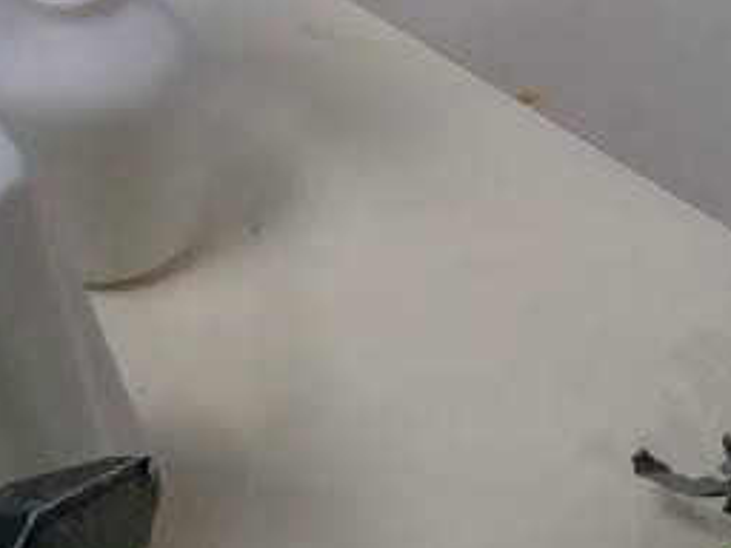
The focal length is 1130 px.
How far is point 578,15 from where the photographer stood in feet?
1.689

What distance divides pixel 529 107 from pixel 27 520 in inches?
16.20

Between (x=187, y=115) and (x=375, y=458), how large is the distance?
0.118 meters

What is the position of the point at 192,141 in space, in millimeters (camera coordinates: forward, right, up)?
(361, -53, 41)

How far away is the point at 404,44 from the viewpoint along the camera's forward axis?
0.486m

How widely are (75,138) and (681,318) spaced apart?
0.211 m

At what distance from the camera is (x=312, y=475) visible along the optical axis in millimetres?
338

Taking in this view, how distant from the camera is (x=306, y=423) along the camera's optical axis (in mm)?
350

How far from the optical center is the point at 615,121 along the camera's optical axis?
1.538 feet

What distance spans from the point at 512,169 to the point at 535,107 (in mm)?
43

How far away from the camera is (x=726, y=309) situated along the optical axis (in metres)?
0.402

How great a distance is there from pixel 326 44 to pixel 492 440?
0.202 meters

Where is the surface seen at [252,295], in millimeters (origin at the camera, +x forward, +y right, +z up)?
(384, -37, -7)

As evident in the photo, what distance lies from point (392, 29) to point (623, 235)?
140 mm

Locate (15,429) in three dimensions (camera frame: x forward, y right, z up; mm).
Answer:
(233, -71, -32)

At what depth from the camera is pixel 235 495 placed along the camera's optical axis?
33.0 cm

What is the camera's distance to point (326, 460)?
0.341 metres

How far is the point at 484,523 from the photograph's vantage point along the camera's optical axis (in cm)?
33.2
